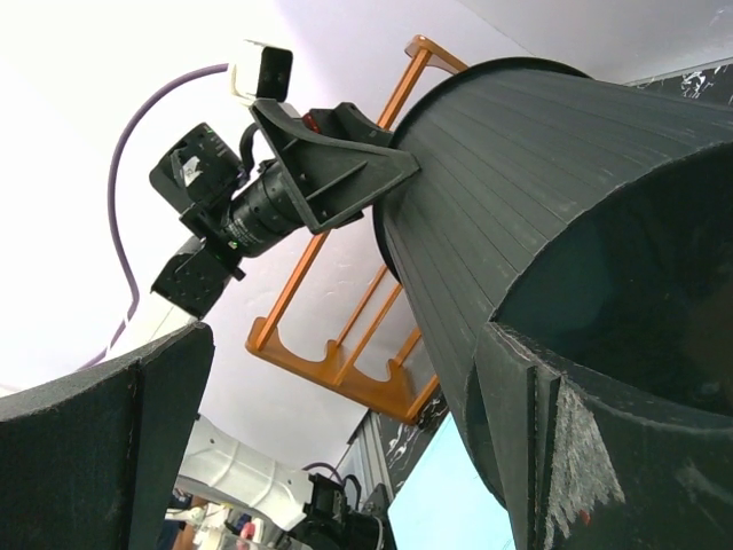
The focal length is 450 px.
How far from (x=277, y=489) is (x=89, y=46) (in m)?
0.736

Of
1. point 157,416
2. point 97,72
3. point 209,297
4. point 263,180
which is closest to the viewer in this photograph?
point 157,416

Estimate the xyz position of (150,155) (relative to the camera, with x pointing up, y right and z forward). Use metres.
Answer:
(0.209, -0.365, 0.754)

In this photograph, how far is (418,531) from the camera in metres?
0.451

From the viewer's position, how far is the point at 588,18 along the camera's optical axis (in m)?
0.615

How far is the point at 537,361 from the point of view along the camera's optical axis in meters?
0.103

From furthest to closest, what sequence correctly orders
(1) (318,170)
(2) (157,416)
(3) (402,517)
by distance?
(3) (402,517) > (1) (318,170) > (2) (157,416)

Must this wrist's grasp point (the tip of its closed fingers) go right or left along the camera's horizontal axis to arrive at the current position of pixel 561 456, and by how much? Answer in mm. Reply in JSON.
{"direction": "right", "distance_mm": 46}

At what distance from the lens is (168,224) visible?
78.5 centimetres

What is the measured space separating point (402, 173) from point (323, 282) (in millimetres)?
592

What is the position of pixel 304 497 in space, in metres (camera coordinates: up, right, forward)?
(-0.292, -0.085, 0.599)

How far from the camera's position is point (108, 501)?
0.281 ft

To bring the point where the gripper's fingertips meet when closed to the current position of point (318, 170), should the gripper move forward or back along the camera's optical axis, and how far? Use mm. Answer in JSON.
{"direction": "forward", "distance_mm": 163}

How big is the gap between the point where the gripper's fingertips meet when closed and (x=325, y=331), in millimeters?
755

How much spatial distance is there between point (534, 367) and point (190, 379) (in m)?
0.092

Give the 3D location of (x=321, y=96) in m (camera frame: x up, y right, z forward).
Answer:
(0.315, -0.080, 0.777)

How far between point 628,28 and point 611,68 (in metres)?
0.109

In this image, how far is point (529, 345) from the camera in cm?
11.6

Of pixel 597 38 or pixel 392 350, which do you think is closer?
pixel 597 38

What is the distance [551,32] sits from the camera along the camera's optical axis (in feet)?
2.283

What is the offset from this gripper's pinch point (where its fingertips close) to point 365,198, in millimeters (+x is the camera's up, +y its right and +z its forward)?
(70, 7, 153)

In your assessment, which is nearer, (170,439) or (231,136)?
(170,439)

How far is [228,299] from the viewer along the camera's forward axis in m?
0.857

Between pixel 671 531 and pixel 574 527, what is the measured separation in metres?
0.025

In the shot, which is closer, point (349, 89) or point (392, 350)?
point (349, 89)

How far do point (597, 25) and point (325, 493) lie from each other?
749 millimetres

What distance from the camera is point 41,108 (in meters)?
0.728
